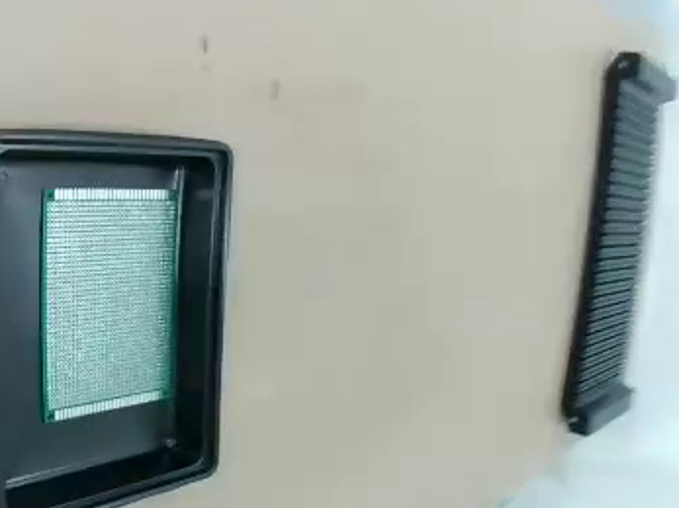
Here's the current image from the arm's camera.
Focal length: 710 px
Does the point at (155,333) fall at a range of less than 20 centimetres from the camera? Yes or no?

no

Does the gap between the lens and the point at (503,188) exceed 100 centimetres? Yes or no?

no

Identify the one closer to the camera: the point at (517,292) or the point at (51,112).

the point at (51,112)

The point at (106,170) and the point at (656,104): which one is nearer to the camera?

the point at (106,170)

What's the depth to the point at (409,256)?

55.7 centimetres

